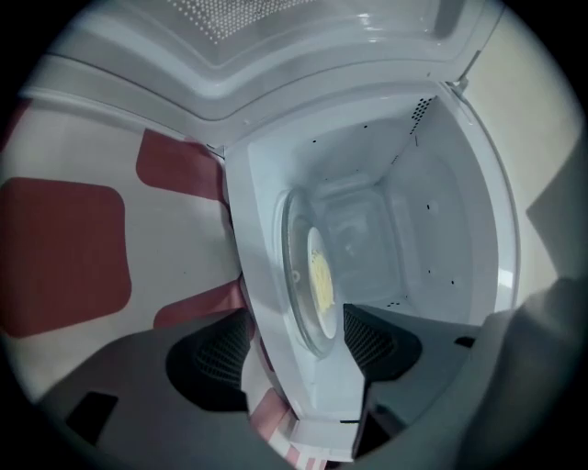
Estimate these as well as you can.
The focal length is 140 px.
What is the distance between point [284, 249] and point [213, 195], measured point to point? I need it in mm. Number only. 82
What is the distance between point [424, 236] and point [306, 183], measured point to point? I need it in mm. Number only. 223
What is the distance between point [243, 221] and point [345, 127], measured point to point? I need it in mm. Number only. 127
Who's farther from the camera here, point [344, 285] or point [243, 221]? point [344, 285]
